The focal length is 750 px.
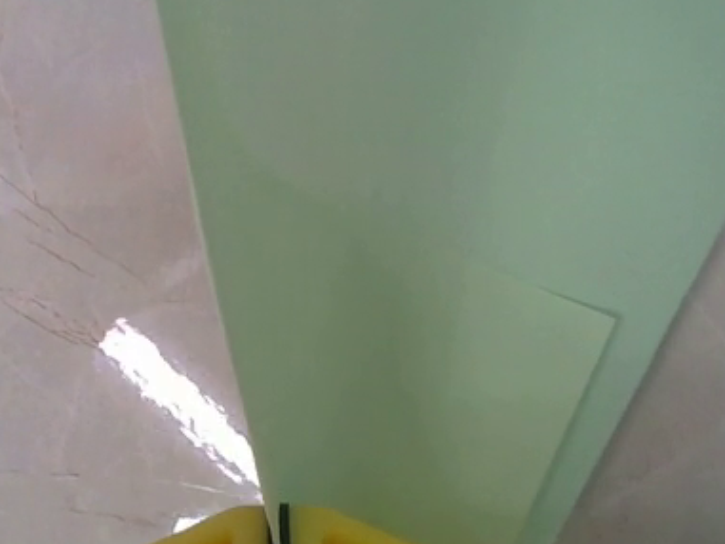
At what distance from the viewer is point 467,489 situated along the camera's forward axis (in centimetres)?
9.4

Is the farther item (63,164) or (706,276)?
(63,164)

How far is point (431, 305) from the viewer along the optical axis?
0.096 metres

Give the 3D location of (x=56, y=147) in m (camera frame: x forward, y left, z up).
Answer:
(0.115, 0.049, 0.020)

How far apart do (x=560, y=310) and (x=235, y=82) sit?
55mm

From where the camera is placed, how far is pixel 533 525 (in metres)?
0.093

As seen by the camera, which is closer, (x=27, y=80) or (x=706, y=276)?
(x=706, y=276)

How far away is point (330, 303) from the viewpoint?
3.95 inches

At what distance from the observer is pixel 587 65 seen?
3.71 inches

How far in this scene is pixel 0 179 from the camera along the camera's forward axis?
0.384 ft

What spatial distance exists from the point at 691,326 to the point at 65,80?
0.096 metres

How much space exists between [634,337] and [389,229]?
1.25 inches

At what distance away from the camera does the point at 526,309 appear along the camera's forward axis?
0.094 m

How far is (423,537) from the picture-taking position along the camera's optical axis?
3.74 inches

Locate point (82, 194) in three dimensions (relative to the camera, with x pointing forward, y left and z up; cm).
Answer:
(11.3, 4.4, 1.2)

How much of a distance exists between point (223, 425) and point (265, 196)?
0.033 metres

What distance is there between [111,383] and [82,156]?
0.036m

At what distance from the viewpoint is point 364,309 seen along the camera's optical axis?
99mm

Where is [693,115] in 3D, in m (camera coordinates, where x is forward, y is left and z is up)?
(0.092, -0.038, 0.018)
